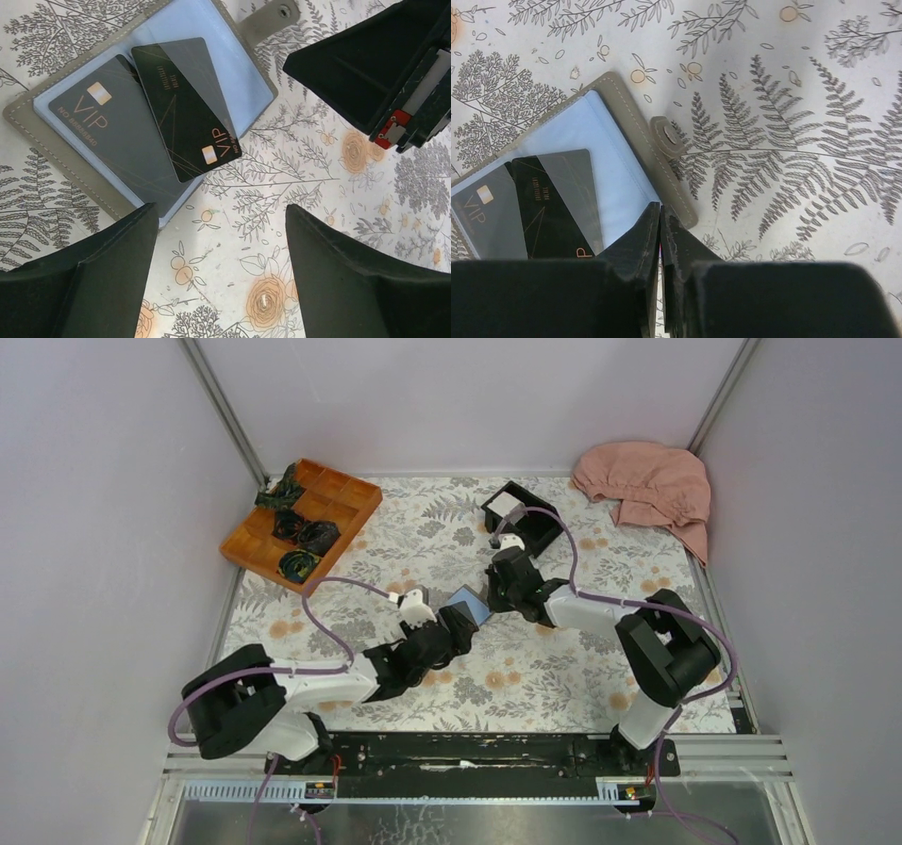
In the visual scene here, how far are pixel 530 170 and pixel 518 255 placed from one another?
2.23 inches

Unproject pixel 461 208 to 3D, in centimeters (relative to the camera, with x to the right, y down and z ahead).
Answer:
(-14.4, 2.7, 19.5)

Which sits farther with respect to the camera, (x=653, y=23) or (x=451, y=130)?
(x=451, y=130)

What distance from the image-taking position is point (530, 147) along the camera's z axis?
18.5 cm

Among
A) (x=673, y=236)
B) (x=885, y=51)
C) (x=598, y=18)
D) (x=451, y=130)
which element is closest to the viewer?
(x=673, y=236)

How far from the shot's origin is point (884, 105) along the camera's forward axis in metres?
0.16

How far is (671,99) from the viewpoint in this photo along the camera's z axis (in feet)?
0.58

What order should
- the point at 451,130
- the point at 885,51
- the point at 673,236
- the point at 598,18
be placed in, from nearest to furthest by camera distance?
the point at 673,236, the point at 885,51, the point at 598,18, the point at 451,130

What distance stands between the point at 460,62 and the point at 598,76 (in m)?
0.10

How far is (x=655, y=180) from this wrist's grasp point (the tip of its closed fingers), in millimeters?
32

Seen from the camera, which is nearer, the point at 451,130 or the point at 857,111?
the point at 857,111

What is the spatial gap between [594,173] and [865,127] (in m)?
0.15

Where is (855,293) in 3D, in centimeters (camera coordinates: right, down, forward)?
(1.9, 1.3, 3.2)

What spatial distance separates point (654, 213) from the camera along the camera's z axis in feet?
0.42

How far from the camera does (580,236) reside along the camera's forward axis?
0.18 metres

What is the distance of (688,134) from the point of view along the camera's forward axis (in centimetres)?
17.9

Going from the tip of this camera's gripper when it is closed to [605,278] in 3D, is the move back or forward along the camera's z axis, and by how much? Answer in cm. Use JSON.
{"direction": "back", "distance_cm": 11.1}

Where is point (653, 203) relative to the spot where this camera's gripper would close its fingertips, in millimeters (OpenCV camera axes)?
(-3, -3, 2)

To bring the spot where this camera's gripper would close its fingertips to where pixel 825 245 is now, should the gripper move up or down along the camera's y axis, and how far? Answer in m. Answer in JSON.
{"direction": "down", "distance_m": 0.022}

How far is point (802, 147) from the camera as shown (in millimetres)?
169

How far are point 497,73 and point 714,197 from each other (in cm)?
16.3

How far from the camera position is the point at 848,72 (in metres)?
0.16

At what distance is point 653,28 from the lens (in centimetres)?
17.6

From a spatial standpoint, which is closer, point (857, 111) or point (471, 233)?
point (857, 111)

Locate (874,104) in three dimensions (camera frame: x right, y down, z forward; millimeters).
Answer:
(101, -33, 161)

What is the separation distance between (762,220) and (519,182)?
14.9 cm

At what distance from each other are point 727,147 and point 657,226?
7.5 centimetres
